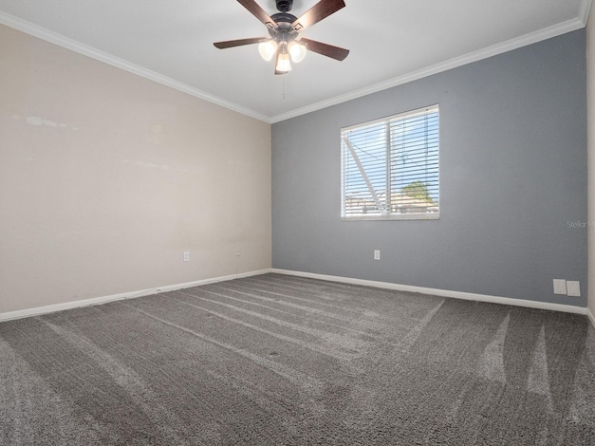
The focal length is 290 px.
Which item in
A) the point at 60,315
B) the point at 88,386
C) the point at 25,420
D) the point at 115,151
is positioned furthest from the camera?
the point at 115,151

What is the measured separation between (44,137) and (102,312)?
1.69 metres

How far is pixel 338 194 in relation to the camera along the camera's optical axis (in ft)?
13.4

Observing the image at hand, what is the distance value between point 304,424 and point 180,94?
388 centimetres

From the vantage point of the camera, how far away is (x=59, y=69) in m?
2.74

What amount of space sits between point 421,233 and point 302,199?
186 centimetres

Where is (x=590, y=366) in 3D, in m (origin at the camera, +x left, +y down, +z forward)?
(-1.58, 0.78, 1.54)

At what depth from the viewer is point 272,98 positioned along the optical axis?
161 inches

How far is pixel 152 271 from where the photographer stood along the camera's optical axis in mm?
3382

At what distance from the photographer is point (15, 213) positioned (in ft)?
8.12

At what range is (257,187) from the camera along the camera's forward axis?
4.70m

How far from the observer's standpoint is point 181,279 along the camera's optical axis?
3.67 m

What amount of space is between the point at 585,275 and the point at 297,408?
275 cm

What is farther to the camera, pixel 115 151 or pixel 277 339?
pixel 115 151

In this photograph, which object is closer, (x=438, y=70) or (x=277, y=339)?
(x=277, y=339)

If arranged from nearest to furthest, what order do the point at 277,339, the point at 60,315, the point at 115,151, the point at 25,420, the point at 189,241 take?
the point at 25,420
the point at 277,339
the point at 60,315
the point at 115,151
the point at 189,241

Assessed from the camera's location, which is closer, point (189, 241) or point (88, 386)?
point (88, 386)

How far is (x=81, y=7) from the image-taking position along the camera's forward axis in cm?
235

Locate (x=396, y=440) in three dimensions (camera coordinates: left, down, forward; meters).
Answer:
(-0.36, 0.78, 1.03)

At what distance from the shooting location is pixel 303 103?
14.1 feet

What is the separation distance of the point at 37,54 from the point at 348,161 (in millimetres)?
3449

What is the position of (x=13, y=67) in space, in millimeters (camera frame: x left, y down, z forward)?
(2450, -1340, 2492)

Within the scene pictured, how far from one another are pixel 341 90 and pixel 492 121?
184 centimetres
